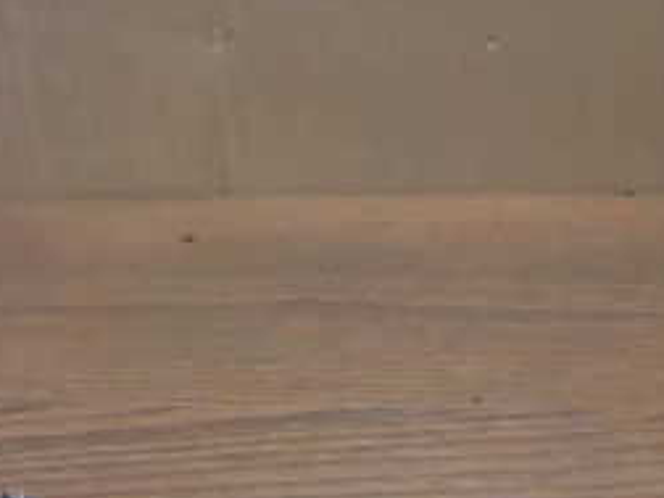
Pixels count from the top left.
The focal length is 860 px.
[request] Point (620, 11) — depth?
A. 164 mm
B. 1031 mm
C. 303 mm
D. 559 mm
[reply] D.
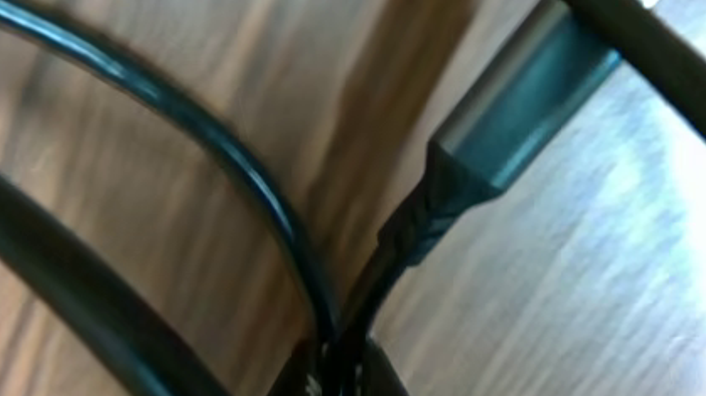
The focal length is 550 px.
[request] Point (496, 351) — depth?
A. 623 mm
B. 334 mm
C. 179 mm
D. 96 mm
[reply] D.
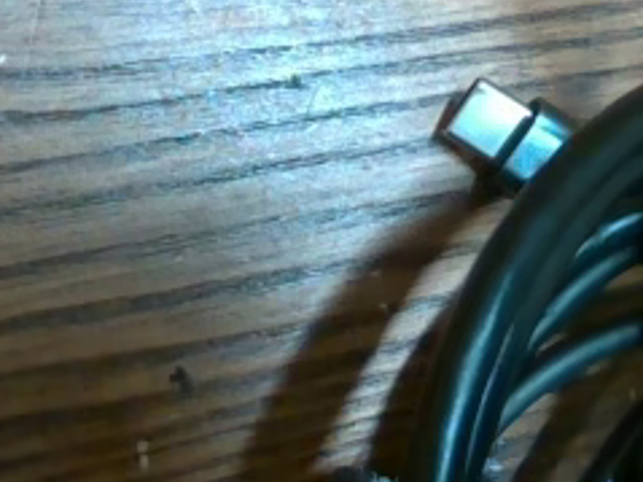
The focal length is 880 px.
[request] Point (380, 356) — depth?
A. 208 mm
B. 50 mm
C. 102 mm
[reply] C.
